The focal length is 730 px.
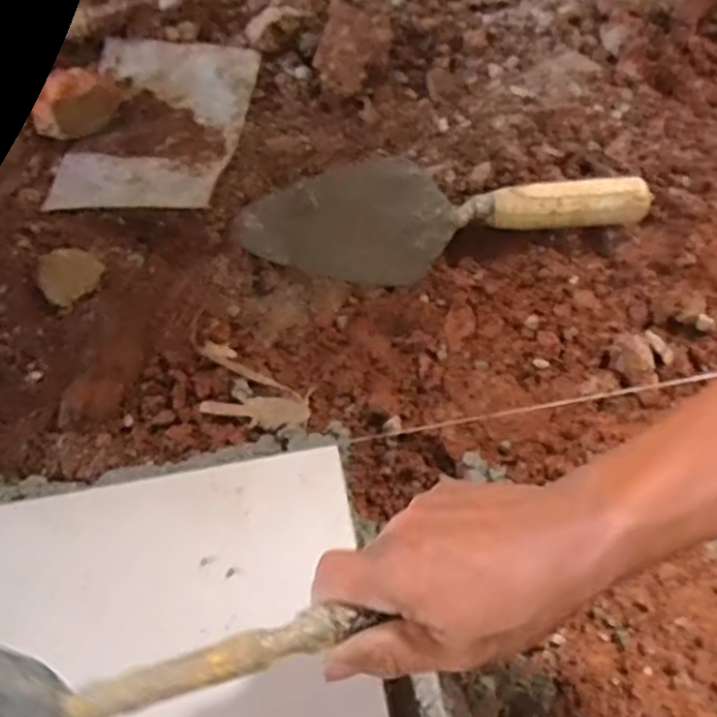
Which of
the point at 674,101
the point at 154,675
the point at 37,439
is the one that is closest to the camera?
the point at 154,675

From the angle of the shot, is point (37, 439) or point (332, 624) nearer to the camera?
point (332, 624)

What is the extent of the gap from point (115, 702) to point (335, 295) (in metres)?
0.330

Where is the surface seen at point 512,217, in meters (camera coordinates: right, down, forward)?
(0.112, -0.103, 0.534)

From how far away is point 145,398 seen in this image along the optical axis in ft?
1.615

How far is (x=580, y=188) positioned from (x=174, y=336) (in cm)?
31.1

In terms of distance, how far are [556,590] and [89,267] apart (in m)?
0.387

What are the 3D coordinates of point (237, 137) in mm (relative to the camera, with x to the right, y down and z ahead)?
(-99, -182, 600)

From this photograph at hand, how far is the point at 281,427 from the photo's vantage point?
0.481m

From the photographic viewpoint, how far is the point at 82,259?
1.699ft

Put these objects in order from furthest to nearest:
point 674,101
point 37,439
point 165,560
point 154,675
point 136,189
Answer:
point 674,101 > point 136,189 > point 37,439 > point 165,560 > point 154,675

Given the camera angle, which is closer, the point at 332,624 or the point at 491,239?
the point at 332,624

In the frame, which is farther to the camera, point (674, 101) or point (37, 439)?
point (674, 101)

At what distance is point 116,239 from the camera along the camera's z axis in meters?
0.551

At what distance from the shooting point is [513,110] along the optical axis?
2.038ft

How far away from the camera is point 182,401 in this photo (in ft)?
1.605

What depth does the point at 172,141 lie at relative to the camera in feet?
1.972

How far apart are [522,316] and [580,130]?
19.2 centimetres

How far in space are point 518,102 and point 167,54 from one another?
1.026 feet

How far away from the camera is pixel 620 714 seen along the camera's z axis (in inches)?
16.47

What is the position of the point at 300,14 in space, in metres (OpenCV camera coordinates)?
(-0.053, -0.319, 0.677)

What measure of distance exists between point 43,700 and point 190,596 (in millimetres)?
167

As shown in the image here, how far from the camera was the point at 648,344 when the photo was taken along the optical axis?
0.518m
